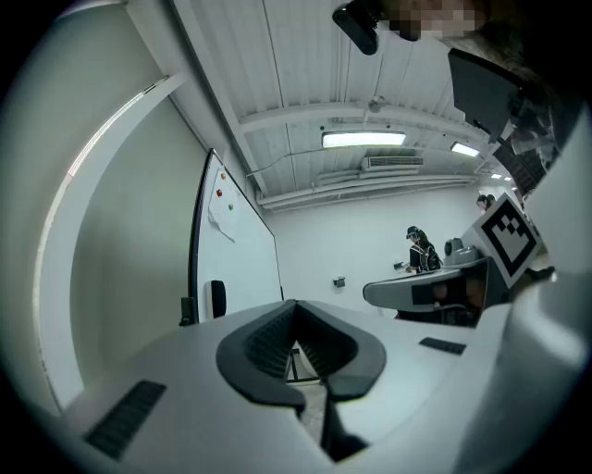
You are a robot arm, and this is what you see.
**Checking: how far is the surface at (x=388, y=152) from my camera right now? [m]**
2.024 m

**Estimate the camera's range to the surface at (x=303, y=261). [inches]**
96.4 in

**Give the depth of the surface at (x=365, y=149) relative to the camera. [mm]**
1980 mm

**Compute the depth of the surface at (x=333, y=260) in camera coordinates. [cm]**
238.8 cm

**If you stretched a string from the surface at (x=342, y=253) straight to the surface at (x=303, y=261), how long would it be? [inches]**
28.1 in

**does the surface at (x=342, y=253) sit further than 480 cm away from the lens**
no

